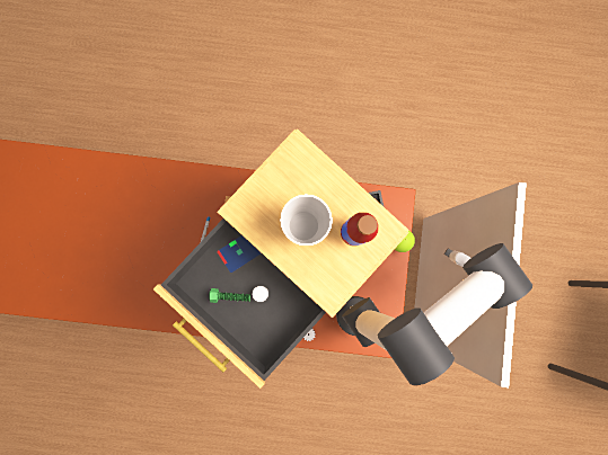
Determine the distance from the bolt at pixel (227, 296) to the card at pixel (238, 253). 0.09 m.
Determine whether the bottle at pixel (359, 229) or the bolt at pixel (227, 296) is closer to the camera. The bottle.
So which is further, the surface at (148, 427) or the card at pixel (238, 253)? The surface at (148, 427).
